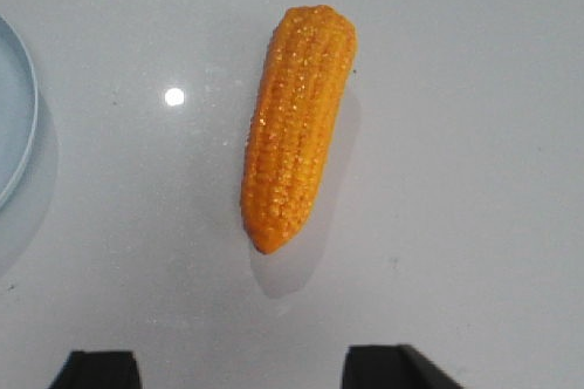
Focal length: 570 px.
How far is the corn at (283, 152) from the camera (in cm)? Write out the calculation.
Actual span ≈ 13.2 cm
Edges: (257, 247), (324, 6)
Span in pixels = √((324 - 257)² + (247 - 6)²) = 250 px
Depth = focal length · actual span / span in pixels = 570 · 13.2 / 250 = 30.1 cm
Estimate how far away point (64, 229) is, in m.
0.31
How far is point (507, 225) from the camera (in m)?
0.31
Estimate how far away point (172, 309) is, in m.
0.30
